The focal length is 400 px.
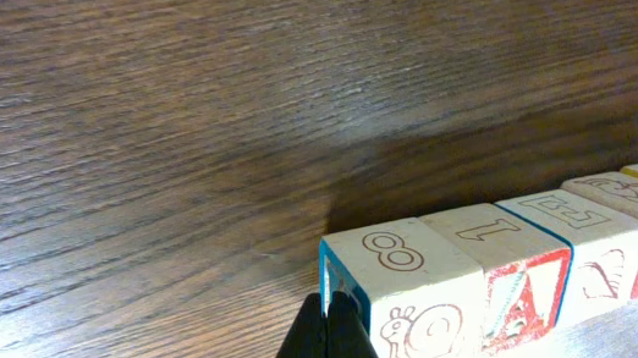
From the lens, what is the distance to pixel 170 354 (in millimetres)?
114

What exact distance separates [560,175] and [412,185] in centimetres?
6.3

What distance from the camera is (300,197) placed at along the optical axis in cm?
10.9

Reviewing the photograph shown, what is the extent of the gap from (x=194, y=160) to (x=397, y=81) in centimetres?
5.7

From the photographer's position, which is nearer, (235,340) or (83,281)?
(83,281)

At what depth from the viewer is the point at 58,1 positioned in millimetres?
77

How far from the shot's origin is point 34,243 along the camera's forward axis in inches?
3.59

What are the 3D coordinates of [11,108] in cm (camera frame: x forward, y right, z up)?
(8.1, -6.2, 1.4)

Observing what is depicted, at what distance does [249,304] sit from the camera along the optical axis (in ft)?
0.38

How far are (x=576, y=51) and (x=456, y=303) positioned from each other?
9.2 cm

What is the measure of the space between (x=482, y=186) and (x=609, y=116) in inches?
2.26

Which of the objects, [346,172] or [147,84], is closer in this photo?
[147,84]

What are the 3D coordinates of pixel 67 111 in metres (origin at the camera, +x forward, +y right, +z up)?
(0.084, -0.053, 0.014)

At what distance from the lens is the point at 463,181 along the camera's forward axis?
12.7 cm

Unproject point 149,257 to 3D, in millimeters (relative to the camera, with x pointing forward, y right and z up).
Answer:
(101, -43, -20)

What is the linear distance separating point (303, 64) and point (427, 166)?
50mm

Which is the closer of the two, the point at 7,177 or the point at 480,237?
the point at 7,177

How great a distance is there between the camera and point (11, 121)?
81 millimetres

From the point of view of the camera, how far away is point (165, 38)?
0.09 metres

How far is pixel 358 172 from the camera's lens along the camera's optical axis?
0.370ft

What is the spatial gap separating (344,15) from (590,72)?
91 millimetres
